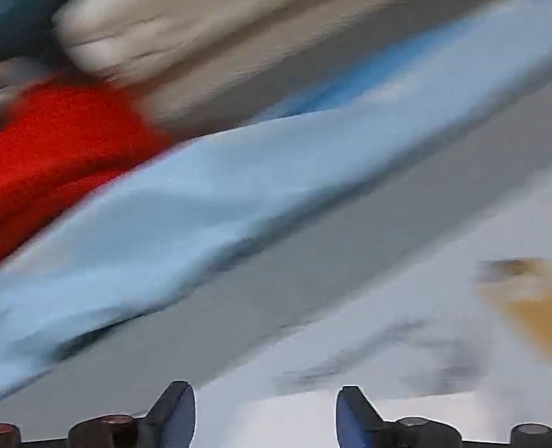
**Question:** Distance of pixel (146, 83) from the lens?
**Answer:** 115.3 centimetres

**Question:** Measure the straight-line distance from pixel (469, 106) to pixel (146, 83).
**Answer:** 74.6 centimetres

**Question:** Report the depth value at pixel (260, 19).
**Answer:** 113.8 centimetres

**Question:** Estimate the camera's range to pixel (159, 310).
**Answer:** 64.3 centimetres

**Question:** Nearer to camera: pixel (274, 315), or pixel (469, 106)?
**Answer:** Pixel (274, 315)

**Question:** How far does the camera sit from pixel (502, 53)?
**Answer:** 73.2 centimetres

